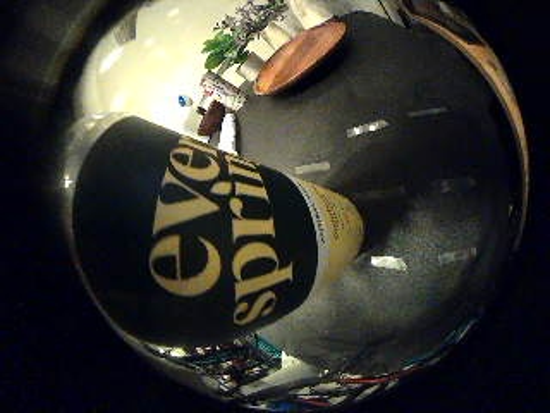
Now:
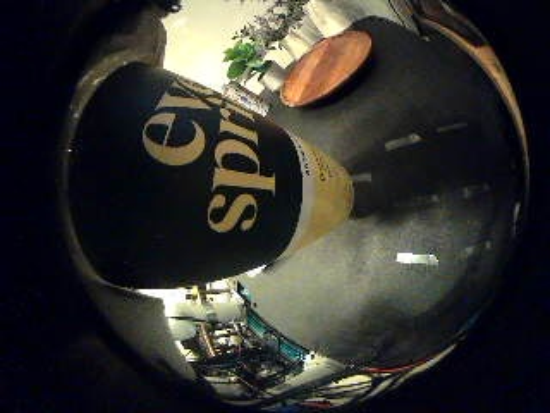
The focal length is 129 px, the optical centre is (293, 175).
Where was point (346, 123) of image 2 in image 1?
[315, 110]
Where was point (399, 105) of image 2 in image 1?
[371, 90]
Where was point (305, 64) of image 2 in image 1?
[281, 54]
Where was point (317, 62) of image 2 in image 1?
[292, 52]
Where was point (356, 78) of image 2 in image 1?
[330, 65]
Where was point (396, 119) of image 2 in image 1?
[365, 104]
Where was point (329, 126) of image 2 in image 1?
[297, 114]
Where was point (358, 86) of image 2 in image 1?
[330, 73]
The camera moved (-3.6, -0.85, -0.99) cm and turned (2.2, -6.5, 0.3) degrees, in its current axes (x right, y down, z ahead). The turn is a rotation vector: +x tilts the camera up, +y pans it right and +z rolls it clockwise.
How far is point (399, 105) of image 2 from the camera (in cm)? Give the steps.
Same point in image 1: (371, 90)
Lens distortion: too large to triangulate
Depth by eye ≈ 13.9 cm
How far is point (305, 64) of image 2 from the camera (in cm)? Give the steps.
Same point in image 1: (281, 54)
Lens distortion: too large to triangulate
Depth by eye ≈ 29.6 cm
